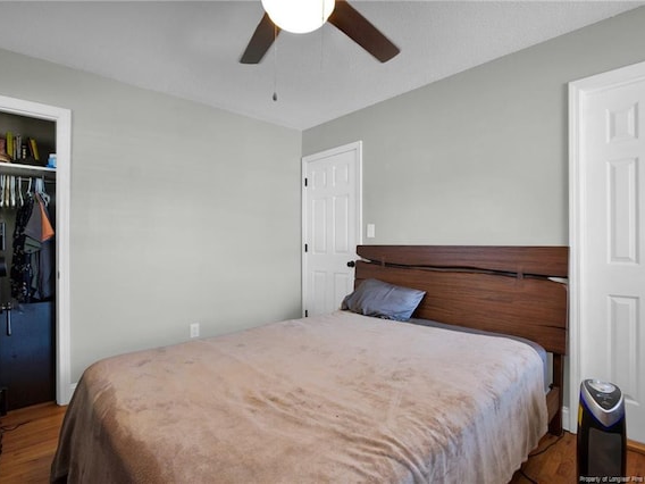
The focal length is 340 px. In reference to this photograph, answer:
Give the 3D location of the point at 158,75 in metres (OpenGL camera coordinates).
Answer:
(-1.27, 1.29, -2.75)

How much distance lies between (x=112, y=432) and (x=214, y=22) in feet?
6.92

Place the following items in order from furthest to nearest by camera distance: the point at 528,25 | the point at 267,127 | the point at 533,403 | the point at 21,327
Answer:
the point at 267,127
the point at 21,327
the point at 528,25
the point at 533,403

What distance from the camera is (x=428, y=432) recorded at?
1029mm

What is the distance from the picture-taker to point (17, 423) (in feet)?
7.87

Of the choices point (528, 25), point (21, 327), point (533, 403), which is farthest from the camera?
point (21, 327)

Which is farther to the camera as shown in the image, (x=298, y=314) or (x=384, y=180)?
(x=298, y=314)

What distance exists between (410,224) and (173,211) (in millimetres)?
2086

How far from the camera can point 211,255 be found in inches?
132

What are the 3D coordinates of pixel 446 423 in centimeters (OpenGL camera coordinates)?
(40, -58, -109)

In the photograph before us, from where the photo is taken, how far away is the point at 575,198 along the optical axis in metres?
2.01

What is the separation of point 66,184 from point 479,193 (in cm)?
303

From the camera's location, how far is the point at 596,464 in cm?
124

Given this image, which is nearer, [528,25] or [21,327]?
[528,25]

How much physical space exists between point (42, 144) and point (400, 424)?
12.0 feet

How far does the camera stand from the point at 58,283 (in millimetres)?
2617

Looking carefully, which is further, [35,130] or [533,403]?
[35,130]

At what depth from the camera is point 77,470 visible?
136cm

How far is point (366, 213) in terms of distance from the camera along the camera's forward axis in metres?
3.27

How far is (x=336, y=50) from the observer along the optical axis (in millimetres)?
2313

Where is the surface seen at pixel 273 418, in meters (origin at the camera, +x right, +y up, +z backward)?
(-0.15, -0.56, -1.10)

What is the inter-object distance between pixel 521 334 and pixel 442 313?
1.78 feet

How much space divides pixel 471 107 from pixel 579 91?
675 millimetres
